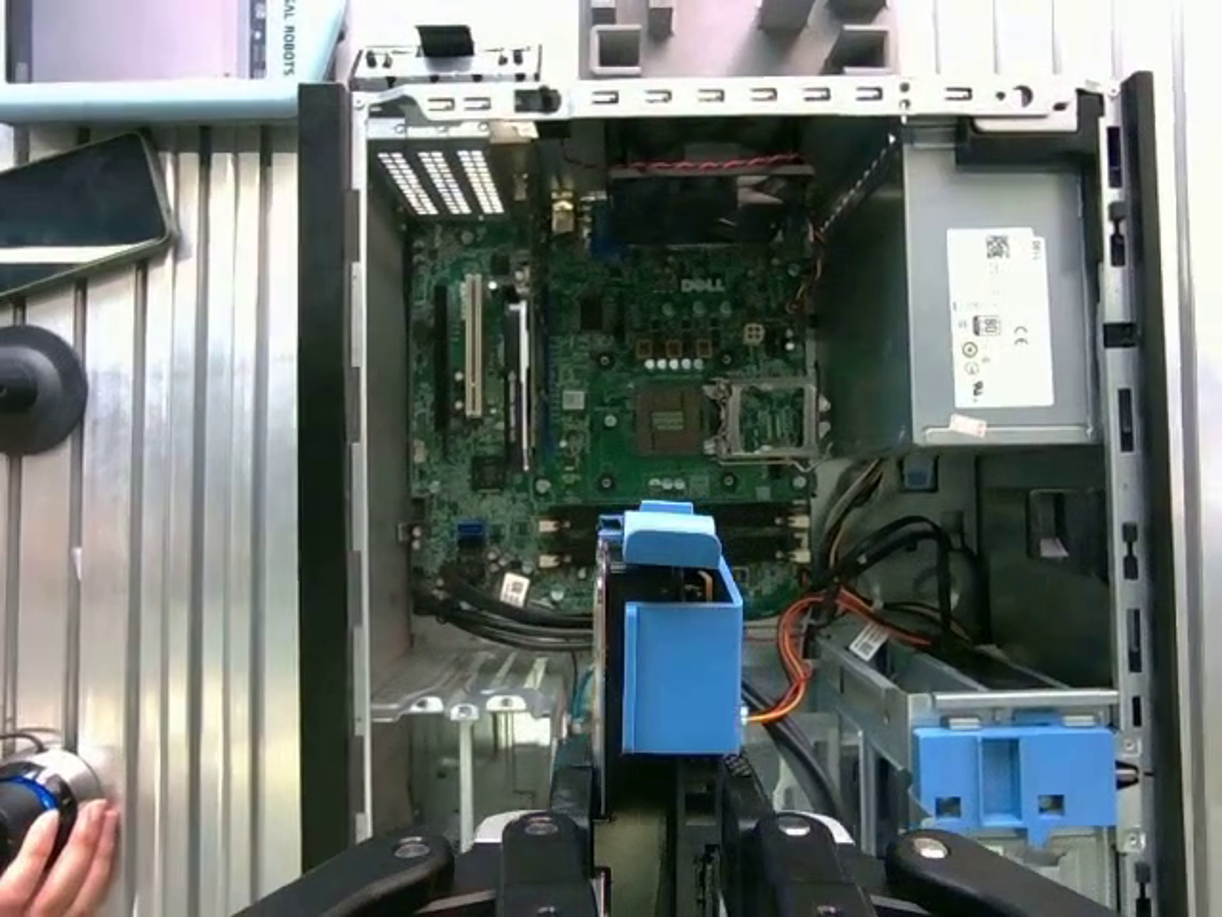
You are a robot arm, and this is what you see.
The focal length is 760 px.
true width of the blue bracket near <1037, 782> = 0.041 m.
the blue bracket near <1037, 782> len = 0.083 m.
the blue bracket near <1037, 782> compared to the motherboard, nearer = The blue bracket.
